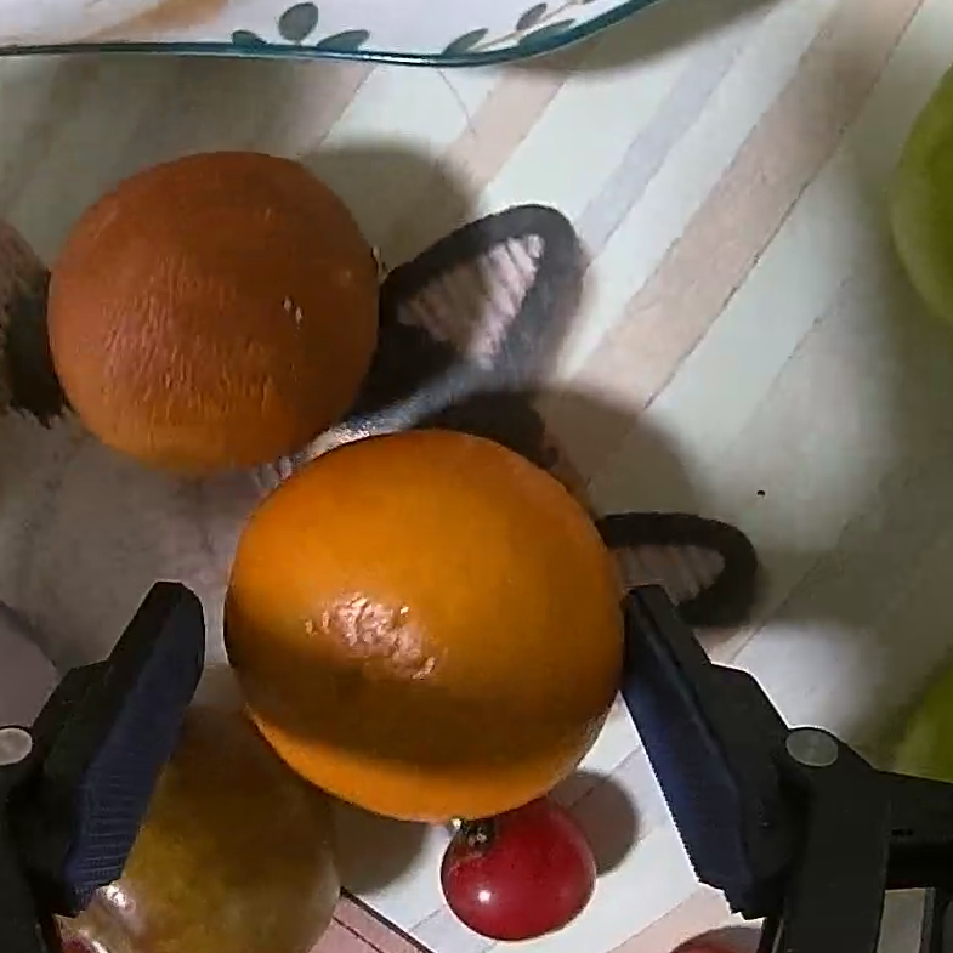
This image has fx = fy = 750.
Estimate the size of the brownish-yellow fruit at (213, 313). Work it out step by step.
Actual size: about 4.9 cm
Endpoints: (194, 156), (233, 467)
Size in the image = sqrt((233 - 194)^2 + (467 - 156)^2) = 313 px
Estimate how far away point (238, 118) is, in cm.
15.0
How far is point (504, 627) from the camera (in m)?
0.090
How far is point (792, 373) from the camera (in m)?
0.122
